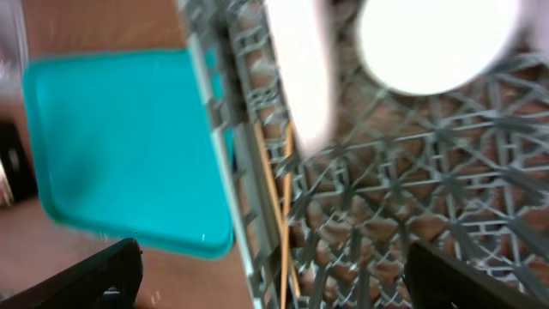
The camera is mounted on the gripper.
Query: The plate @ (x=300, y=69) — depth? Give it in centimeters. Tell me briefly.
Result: The camera sees the plate @ (x=300, y=69) at a depth of 14 centimeters.
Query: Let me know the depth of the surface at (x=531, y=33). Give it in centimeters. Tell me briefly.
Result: From the viewpoint of this photo, the surface at (x=531, y=33) is 23 centimeters away.
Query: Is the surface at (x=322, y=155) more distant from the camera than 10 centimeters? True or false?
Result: True
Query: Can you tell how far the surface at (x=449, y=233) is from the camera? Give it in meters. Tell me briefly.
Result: The camera is separated from the surface at (x=449, y=233) by 0.31 meters.
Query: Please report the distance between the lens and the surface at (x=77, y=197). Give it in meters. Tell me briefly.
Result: The distance between the lens and the surface at (x=77, y=197) is 0.52 meters.
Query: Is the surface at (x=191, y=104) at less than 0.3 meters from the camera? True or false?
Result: False
